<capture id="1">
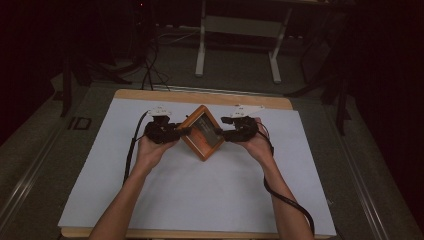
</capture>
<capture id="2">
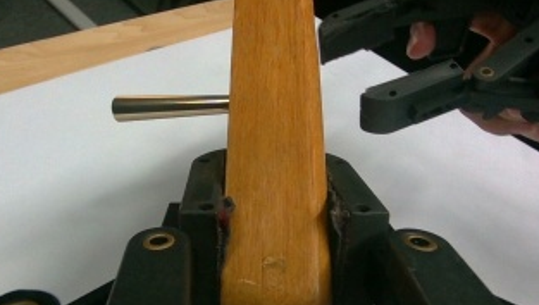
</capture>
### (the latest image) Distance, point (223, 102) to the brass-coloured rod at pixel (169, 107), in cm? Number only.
2.7

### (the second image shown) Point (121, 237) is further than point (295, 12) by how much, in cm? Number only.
11.7

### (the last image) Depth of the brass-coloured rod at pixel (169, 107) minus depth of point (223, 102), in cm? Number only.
-2.2

